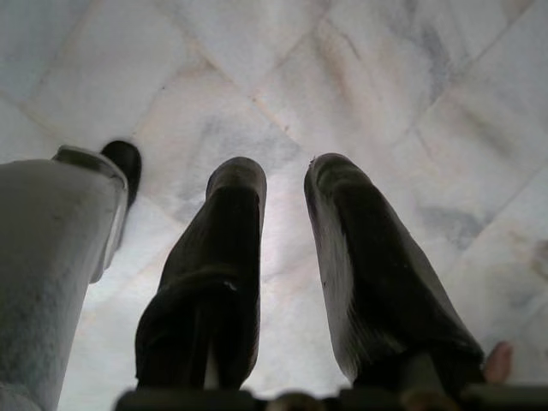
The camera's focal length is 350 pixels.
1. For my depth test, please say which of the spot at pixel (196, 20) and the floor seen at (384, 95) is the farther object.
floor seen at (384, 95)
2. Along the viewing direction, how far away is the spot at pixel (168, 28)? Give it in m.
0.583
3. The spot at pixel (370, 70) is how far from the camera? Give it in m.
0.680
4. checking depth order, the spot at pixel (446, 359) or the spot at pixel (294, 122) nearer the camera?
spot at pixel (446, 359)
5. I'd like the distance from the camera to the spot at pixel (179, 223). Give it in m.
0.640
